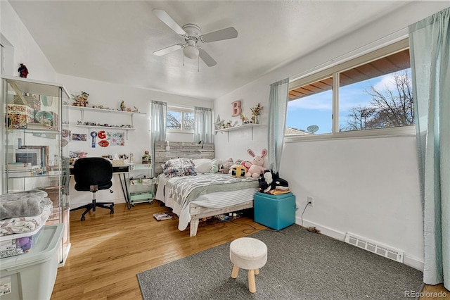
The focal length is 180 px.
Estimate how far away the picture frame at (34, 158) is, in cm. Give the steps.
Edges: (15, 157), (49, 157)
Actual size ≈ 33.9 cm
Size in the image = 49 - 15 = 34 px
Depth = focal length · actual size / size in the image = 180 · 33.9 / 34 = 179.5 cm
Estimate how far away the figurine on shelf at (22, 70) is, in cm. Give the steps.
Edges: (23, 63), (23, 78)
Actual size ≈ 15.2 cm
Size in the image = 78 - 63 = 15 px
Depth = focal length · actual size / size in the image = 180 · 15.2 / 15 = 182.4 cm
